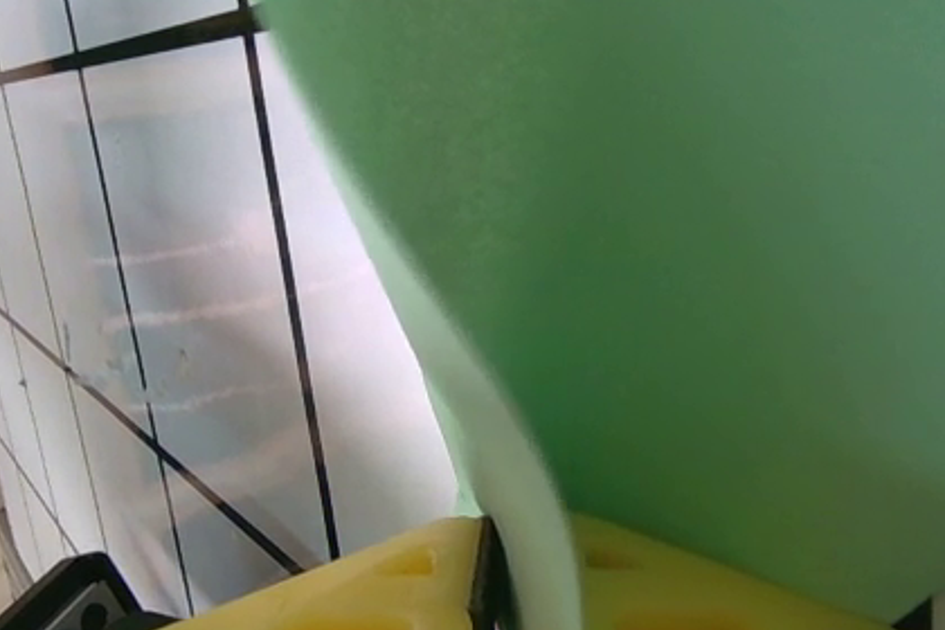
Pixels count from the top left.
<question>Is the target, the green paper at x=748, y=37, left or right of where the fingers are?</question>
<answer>Right.</answer>
